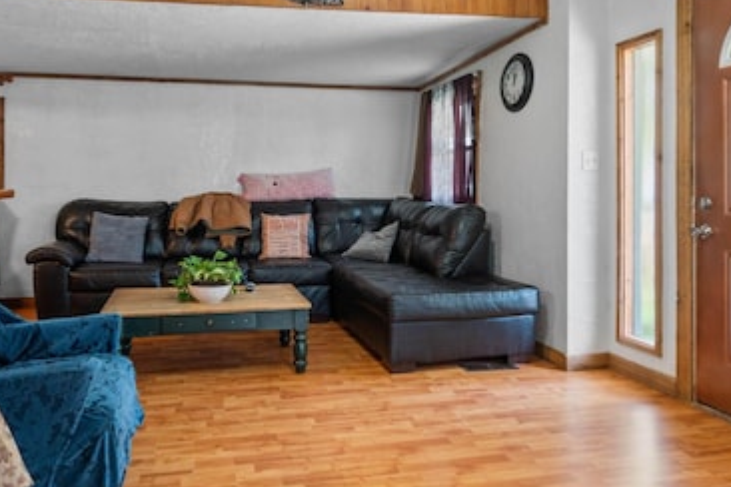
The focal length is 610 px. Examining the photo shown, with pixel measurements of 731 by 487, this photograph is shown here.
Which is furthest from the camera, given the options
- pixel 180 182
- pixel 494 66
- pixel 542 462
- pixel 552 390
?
pixel 180 182

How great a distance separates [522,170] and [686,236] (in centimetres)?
121

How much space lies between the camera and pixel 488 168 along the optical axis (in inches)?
180

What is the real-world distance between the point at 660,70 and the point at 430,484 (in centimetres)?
231

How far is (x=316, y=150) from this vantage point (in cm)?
584

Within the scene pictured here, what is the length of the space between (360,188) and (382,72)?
1.27 m

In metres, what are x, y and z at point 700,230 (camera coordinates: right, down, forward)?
(1.56, -0.07, 2.97)

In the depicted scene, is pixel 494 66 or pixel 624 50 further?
pixel 494 66

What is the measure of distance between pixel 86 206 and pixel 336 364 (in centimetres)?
277

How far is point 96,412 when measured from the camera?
75.9 inches

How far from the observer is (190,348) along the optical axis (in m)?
3.97

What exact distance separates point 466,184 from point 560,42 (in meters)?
1.58

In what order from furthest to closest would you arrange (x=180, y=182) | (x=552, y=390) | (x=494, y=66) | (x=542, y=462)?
(x=180, y=182), (x=494, y=66), (x=552, y=390), (x=542, y=462)

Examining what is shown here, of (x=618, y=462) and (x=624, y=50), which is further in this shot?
(x=624, y=50)

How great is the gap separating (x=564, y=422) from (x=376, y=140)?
12.1ft

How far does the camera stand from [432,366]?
12.1ft

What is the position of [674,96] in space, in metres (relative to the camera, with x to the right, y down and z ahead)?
(1.52, -0.74, 3.06)

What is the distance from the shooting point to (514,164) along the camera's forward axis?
13.7ft

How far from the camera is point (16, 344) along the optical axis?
234 centimetres

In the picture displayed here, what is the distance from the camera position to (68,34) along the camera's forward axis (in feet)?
12.2

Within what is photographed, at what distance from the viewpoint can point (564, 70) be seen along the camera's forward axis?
3503 millimetres

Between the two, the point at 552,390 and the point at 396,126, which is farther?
the point at 396,126

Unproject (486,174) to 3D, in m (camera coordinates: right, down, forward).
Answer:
(0.90, -0.53, 4.62)
